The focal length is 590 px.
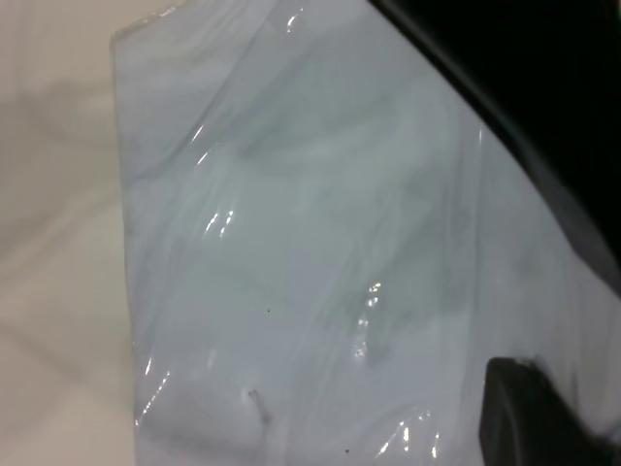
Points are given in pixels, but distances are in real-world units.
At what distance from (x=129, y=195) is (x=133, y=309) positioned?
61mm

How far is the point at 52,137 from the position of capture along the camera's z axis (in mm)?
338

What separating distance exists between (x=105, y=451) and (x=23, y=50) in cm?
27.1

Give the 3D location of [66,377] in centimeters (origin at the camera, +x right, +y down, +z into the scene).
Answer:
(-10.7, 6.2, 26.6)

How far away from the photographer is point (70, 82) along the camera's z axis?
0.352m

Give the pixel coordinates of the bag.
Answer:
[320, 272]

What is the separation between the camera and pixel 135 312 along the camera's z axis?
265mm

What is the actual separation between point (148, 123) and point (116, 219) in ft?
0.172

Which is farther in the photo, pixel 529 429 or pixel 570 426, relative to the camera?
pixel 570 426

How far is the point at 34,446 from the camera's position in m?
0.257

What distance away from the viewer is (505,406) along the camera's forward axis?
0.104 metres

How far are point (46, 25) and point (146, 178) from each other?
169 millimetres

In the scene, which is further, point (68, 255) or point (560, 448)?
point (68, 255)

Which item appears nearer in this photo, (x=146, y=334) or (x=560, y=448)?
(x=560, y=448)

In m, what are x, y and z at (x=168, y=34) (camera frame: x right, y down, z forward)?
(-0.077, -0.114, 0.333)

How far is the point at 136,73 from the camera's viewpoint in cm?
32.7

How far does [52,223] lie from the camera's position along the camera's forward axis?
1.015 feet

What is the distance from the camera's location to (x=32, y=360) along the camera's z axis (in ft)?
0.908
